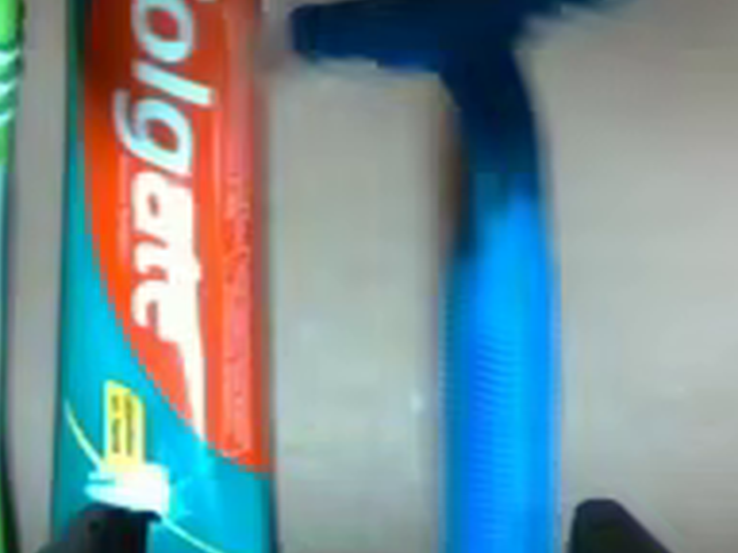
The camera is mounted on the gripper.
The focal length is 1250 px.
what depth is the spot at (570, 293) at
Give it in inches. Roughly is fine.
6 in

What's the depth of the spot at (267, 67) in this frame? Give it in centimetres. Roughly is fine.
15 cm

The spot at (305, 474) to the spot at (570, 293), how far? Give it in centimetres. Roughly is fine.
4 cm

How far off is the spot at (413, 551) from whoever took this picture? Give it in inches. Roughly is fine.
7 in

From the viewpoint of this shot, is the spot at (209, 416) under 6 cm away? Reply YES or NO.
NO

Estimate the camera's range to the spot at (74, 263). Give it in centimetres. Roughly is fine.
14 cm

